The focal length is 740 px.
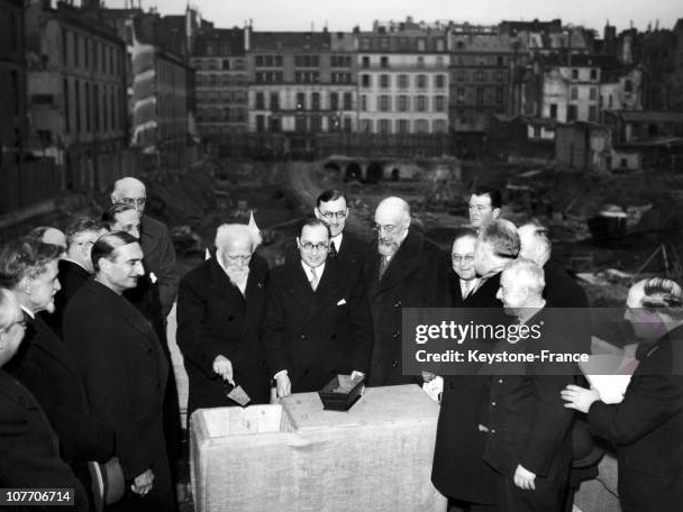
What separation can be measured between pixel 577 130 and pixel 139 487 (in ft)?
180

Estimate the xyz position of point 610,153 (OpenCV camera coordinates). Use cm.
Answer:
(1862, -711, 5147)

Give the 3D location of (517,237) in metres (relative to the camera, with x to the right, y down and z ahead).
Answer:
(0.94, -0.10, 3.97)

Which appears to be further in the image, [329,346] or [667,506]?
[329,346]

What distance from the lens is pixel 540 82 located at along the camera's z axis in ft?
216

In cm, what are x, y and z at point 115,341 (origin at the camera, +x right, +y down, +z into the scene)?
(-115, 44, 377)

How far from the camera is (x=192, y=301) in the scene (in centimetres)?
473

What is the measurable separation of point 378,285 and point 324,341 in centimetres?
58

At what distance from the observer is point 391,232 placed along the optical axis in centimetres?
498

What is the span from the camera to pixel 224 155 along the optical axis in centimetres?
7704

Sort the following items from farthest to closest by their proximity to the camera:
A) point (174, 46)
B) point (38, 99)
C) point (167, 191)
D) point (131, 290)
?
point (174, 46) → point (167, 191) → point (38, 99) → point (131, 290)

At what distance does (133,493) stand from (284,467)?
879 millimetres

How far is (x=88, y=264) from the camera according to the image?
467cm

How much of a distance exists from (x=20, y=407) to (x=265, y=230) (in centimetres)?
4129

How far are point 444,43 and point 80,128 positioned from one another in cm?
5144

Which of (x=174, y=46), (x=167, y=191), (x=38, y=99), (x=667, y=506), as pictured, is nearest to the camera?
(x=667, y=506)

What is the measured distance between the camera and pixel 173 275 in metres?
5.66

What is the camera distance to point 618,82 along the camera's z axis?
6363 cm

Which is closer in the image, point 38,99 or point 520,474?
point 520,474

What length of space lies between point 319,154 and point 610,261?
46300 millimetres

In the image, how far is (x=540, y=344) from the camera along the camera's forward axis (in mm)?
3361

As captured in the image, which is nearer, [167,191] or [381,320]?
[381,320]

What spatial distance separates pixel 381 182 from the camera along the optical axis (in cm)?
7357
